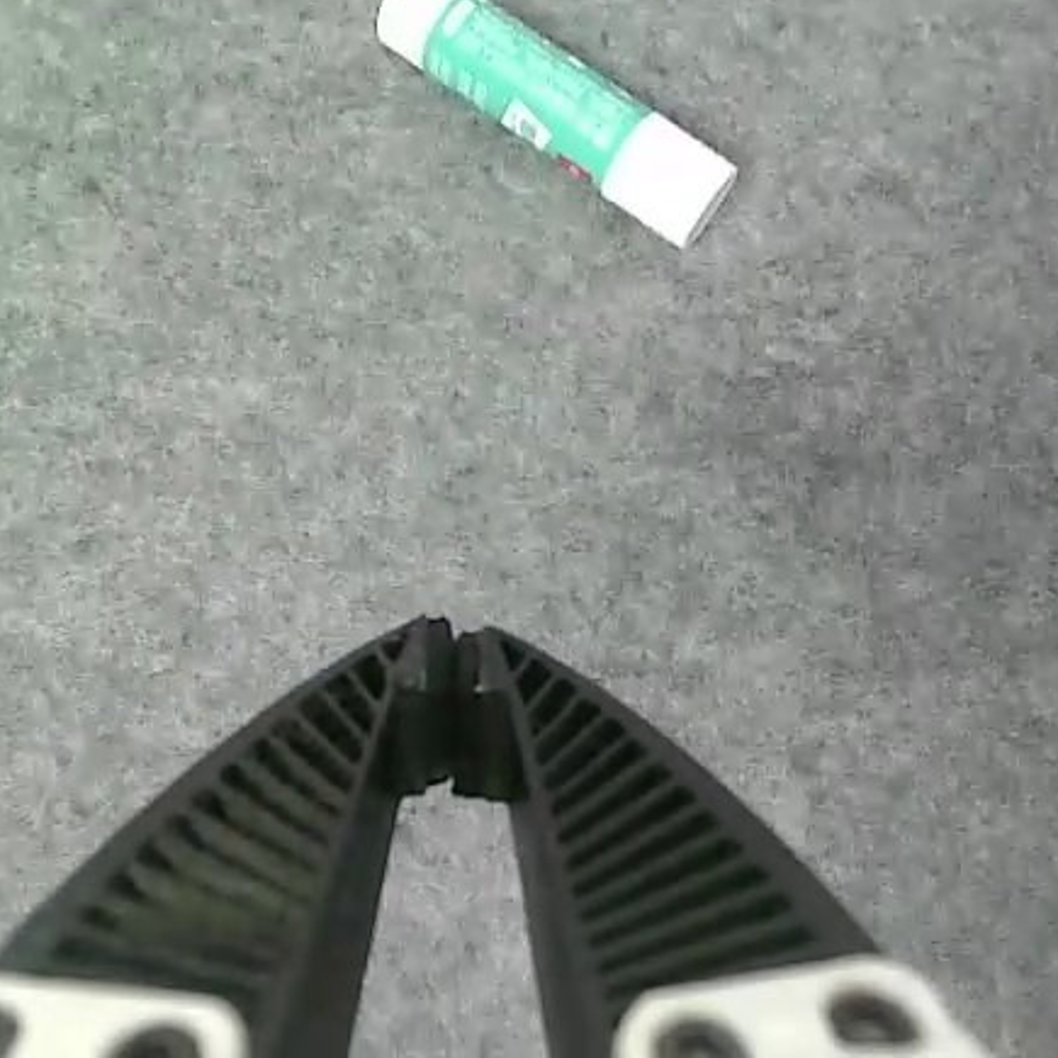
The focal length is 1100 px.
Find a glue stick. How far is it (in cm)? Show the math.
Location: (555, 98)
Edges: (524, 139), (578, 60)
Apparent size = sqrt((578 - 524)^2 + (139 - 60)^2) = 96 px
Actual size ≈ 1.9 cm
Distance from the camera = focal length * actual size / apparent size = 1100 * 1.9 / 96 = 21.8 cm
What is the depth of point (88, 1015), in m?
0.072
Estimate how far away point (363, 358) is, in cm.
24.3
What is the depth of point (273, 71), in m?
0.254
